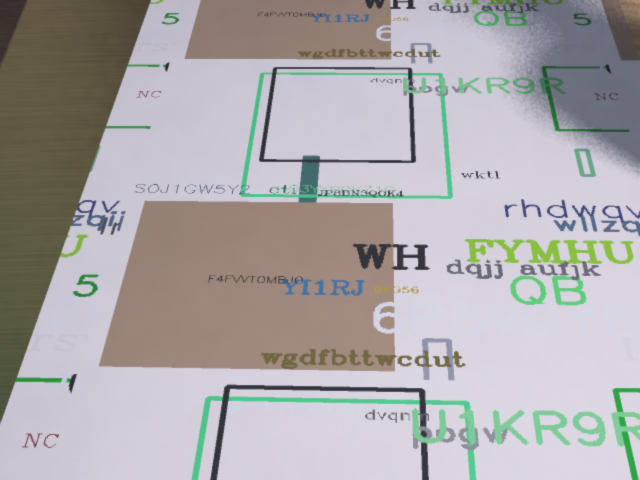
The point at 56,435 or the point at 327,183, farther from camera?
the point at 327,183
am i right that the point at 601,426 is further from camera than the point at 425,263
no
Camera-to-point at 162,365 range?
approximately 12.7in
